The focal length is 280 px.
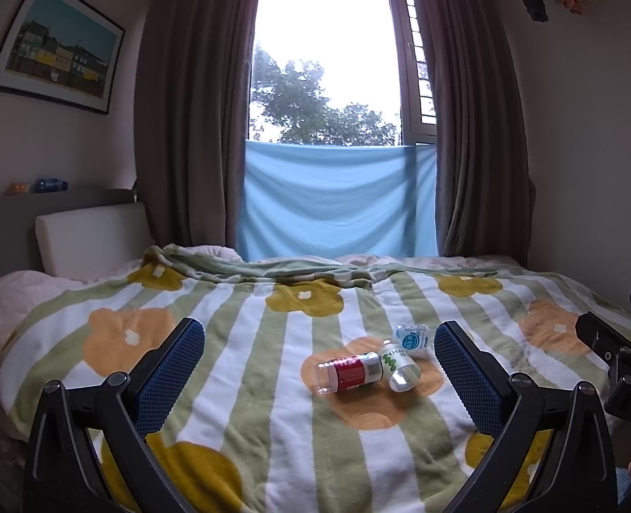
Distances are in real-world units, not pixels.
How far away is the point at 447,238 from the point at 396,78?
96.3cm

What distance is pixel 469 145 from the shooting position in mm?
1136

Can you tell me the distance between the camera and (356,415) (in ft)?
1.33

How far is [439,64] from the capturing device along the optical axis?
3.498ft

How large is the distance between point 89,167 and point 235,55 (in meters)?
0.88

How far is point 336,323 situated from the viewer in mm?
728

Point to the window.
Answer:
(325, 59)

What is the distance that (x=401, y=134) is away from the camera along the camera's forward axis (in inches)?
54.47

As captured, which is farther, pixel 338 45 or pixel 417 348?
pixel 338 45

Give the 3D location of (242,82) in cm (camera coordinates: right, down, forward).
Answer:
(-35.7, -83.3, 110.1)

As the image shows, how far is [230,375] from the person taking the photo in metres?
0.50

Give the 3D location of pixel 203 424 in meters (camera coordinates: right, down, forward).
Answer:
(-0.181, 0.271, 0.356)

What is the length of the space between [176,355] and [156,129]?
1431mm

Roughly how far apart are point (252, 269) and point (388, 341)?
1.896ft

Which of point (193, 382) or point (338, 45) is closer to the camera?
point (193, 382)

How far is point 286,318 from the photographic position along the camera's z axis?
29.38 inches

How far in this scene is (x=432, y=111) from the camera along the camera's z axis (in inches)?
52.38

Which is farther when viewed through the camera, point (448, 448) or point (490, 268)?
point (490, 268)
